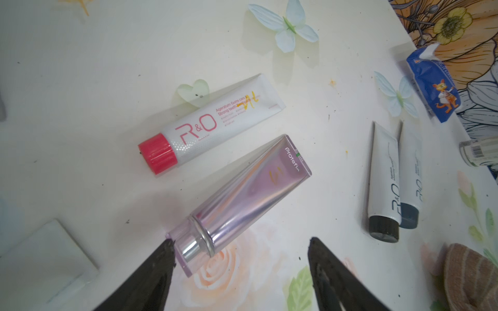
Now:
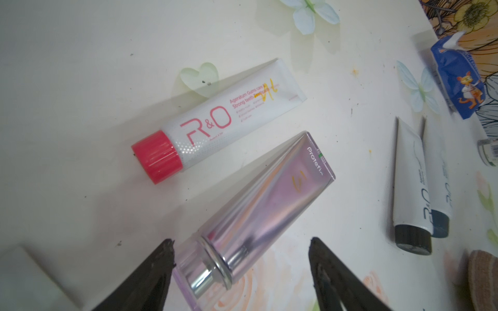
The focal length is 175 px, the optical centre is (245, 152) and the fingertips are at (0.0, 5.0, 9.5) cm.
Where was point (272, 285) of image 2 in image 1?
[253, 263]
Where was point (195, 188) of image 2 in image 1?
[189, 180]
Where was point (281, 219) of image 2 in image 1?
[258, 206]
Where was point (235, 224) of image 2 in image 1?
[219, 207]
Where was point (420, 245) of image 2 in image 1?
[388, 233]
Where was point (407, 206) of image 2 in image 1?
[379, 199]
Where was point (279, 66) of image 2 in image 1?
[262, 80]
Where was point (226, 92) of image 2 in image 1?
[213, 103]
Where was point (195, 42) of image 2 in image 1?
[190, 63]
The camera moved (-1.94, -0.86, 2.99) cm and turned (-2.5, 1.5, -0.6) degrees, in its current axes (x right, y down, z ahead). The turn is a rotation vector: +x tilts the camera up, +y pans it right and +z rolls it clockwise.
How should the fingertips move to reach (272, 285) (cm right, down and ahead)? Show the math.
Same point in image 1: (253, 263)
Lens distortion: small
With the camera's turn undone = (253, 263) rotated by (2.5, -1.5, 0.6) degrees = (247, 253)
Disparity in y = 253 − 285 = -32 px
Pixels from centre = 253 − 152 = 101 px
Depth = (focal length × move down − pixels from centre × move ahead) / disparity = (175 × (-0.86) − 101 × 2.99) / (-32) = (-150.5 − 301.99) / (-32) = -452.49 / (-32) = 14.1 cm
Right of the camera ≈ 2.1 cm
Down from the camera ≈ 10.1 cm
Offset = (right, down, depth) − fingertips = (2.1, 10.1, 14.1) − (0.0, 5.0, 9.5) = (2.1, 5.1, 4.6) cm
Between the fingers? no
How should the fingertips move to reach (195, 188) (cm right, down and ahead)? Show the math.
Same point in image 1: (189, 180)
Lens distortion: small
With the camera's turn undone = (189, 180) rotated by (2.5, -1.5, 0.6) degrees = (184, 172)
Disparity in y = 172 − 188 = -16 px
Pixels from centre = 172 − 152 = 20 px
Depth = (focal length × move down − pixels from centre × move ahead) / disparity = (175 × (-0.86) − 20 × 2.99) / (-16) = (-150.5 − 59.8) / (-16) = -210.3 / (-16) = 13.1 cm
Right of the camera = (x − centre x) × depth / focal length = (195 − 245) × 13.1 / 175 = -3.7 cm
Down from the camera = (y − centre y) × depth / focal length = (188 − 152) × 13.1 / 175 = 2.7 cm
Offset = (right, down, depth) − fingertips = (-3.7, 2.7, 13.1) − (0.0, 5.0, 9.5) = (-3.7, -2.3, 3.6) cm
Between the fingers? no
